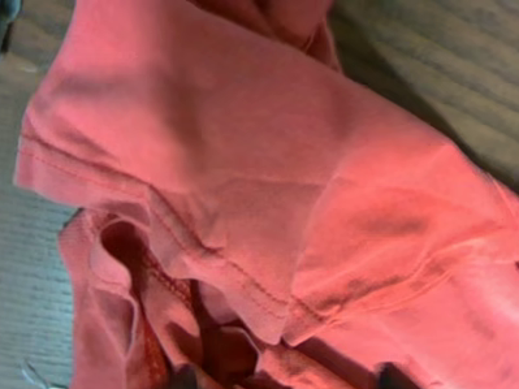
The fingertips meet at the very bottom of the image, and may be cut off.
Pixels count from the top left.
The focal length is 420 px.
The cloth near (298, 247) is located 7.3cm from the end effector's fingertips.
